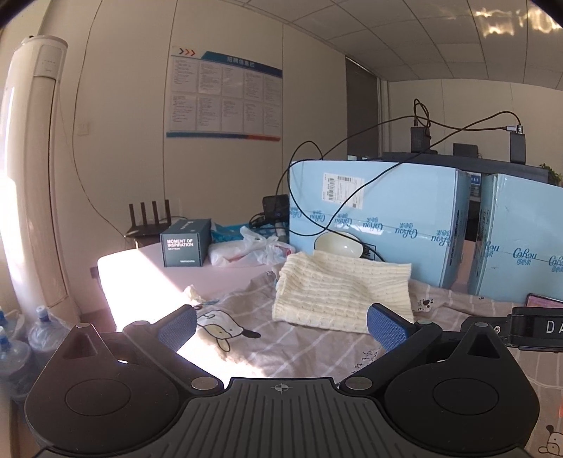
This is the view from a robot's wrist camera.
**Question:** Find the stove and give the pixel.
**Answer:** not in this picture

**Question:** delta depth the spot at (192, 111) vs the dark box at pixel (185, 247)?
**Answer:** approx. 111 cm

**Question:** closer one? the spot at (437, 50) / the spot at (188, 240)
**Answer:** the spot at (188, 240)

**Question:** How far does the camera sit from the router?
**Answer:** approx. 152 cm

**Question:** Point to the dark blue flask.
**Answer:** no dark blue flask in view

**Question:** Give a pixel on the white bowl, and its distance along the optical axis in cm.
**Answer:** (338, 245), 61 cm

